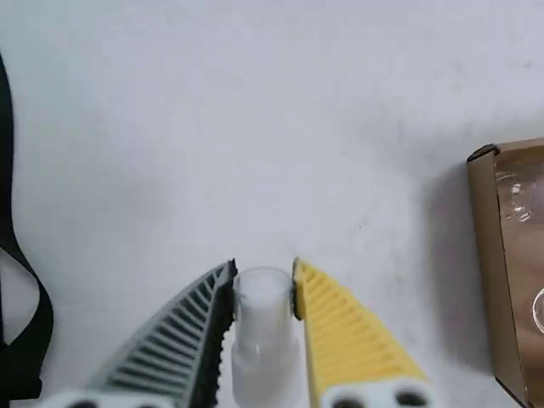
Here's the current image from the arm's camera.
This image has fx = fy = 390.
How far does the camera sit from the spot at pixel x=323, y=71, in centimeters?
26.1 centimeters
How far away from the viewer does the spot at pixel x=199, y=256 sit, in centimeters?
27.8 centimeters
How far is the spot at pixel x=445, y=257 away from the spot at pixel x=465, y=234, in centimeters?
2.0 centimeters
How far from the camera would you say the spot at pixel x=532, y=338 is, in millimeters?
255 millimeters
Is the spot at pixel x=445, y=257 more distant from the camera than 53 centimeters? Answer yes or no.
no
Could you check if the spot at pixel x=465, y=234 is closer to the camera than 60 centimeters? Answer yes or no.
yes
